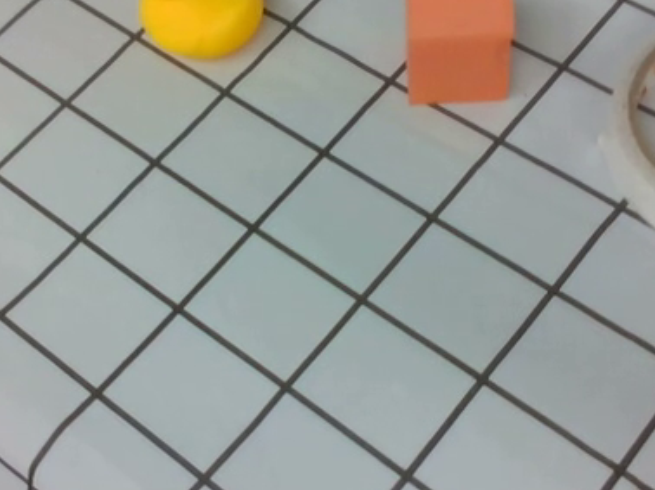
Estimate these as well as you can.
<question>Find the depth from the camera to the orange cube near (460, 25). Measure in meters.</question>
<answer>0.361 m</answer>
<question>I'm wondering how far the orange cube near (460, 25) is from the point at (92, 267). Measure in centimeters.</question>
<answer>15.2 cm</answer>
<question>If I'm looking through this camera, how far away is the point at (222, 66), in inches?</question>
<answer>16.0 in</answer>
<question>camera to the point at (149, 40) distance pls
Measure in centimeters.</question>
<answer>41.7 cm</answer>
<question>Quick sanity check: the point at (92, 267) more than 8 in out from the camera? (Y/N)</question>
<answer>Y</answer>
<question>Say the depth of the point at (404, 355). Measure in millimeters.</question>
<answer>341 mm</answer>
